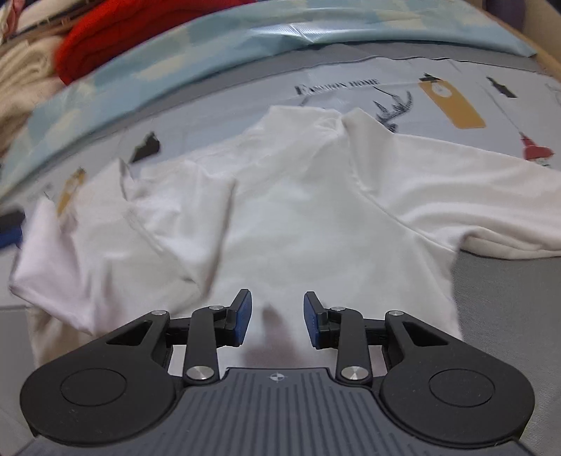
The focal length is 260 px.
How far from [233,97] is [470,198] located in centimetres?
33.9

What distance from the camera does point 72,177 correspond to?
14.45 inches

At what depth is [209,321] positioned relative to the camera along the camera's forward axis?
87 millimetres

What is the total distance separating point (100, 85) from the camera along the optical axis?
494mm

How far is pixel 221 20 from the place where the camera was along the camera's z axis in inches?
17.66

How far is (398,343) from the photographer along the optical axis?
70mm

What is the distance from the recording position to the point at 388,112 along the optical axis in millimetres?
277

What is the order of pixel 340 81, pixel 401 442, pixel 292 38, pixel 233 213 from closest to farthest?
pixel 401 442
pixel 233 213
pixel 340 81
pixel 292 38

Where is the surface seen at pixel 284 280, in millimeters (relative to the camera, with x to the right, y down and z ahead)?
(6, 33, 194)

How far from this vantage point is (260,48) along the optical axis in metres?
0.404

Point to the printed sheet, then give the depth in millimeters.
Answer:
(438, 91), 283 millimeters

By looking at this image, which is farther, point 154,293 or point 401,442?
point 154,293

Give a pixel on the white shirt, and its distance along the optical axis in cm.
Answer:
[298, 218], 20.8 cm

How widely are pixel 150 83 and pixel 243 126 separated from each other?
0.304 m

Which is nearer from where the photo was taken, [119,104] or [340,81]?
[340,81]

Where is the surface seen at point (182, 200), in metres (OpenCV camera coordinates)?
(-0.086, -0.033, 0.232)

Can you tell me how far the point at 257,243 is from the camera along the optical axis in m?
0.207

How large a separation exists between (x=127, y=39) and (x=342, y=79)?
558 mm

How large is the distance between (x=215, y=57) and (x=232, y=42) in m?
0.051
